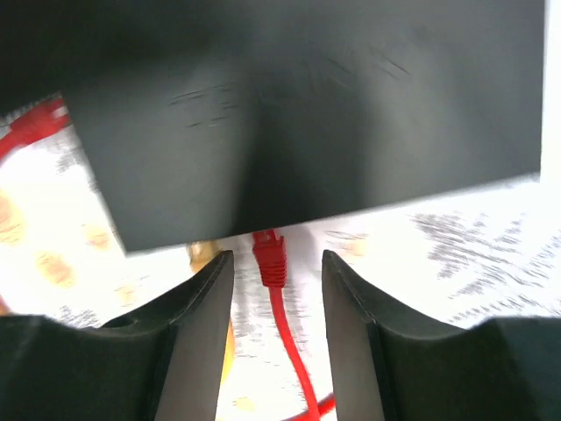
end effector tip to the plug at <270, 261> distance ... 2 cm
